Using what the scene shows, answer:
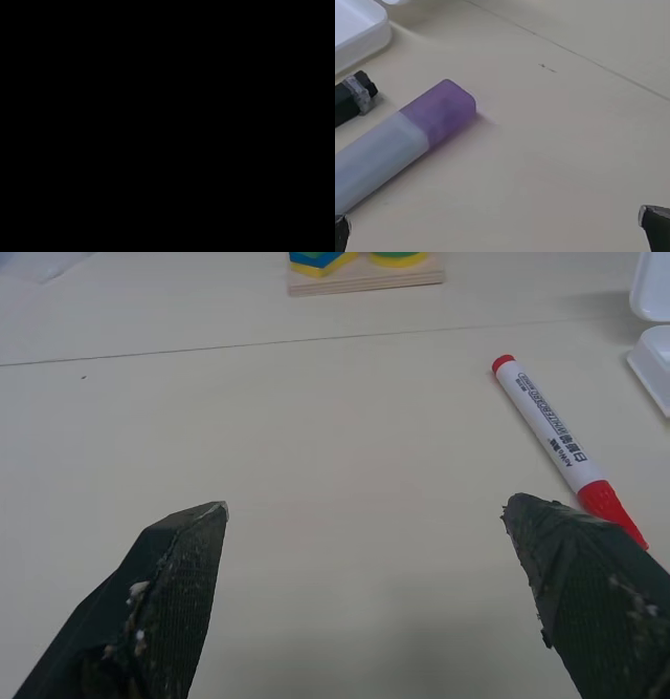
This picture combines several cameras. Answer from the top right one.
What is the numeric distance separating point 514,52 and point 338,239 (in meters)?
0.220

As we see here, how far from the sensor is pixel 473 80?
27.0cm

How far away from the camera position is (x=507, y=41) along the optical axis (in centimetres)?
30.0

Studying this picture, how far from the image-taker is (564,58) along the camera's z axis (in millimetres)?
293

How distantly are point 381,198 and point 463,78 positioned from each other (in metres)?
0.097

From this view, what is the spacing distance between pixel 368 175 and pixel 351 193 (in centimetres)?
1.2

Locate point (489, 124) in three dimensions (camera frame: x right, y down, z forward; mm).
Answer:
(-7, 0, 247)

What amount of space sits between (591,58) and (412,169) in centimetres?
14.3

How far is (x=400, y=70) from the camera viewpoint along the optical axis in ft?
0.889

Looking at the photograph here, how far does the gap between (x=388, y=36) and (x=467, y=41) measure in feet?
0.172

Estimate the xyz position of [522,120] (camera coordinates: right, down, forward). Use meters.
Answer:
(0.011, -0.003, 0.251)

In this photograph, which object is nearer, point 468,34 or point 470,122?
point 470,122

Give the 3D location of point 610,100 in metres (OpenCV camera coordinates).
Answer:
(0.064, -0.014, 0.269)

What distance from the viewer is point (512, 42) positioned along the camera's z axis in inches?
11.82

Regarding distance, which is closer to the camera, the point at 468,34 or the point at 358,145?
the point at 358,145

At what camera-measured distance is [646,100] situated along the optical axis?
27.1 centimetres

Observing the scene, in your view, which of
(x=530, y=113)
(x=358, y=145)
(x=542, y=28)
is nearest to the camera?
(x=358, y=145)

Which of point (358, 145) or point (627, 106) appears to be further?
point (627, 106)

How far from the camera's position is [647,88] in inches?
10.99

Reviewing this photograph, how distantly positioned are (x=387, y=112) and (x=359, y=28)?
0.260 feet

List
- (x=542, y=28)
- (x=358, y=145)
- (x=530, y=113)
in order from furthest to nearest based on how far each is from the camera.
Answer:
(x=542, y=28)
(x=530, y=113)
(x=358, y=145)

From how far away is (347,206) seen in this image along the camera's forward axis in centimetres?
19.8

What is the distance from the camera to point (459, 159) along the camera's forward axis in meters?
0.228
